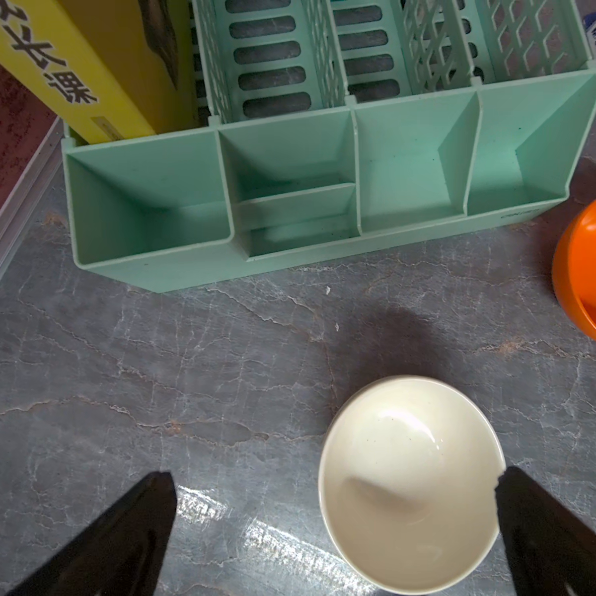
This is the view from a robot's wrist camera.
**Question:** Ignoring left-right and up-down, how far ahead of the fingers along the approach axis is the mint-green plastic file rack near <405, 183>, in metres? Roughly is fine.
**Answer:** Something like 0.21 metres.

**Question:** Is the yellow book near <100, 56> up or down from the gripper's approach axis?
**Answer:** The gripper should go up.

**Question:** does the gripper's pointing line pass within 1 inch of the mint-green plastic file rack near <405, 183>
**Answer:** No.

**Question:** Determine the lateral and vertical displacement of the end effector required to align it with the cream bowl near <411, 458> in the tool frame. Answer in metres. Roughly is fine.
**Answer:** The gripper should go 0.05 metres right and 0.11 metres down.

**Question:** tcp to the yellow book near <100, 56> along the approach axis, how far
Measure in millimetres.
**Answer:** Something like 106 millimetres.

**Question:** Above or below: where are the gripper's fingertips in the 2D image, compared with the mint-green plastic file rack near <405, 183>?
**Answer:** The gripper's fingertips appear below the mint-green plastic file rack near <405, 183> in the 2D image.

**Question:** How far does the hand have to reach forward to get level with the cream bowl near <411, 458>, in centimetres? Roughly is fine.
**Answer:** Estimated 9 centimetres.

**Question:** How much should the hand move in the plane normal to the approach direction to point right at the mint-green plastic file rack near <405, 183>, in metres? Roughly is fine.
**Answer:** Move 0.06 metres right and 0.04 metres up.

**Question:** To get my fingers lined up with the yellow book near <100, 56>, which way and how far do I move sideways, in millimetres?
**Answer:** About 98 millimetres left, I think.

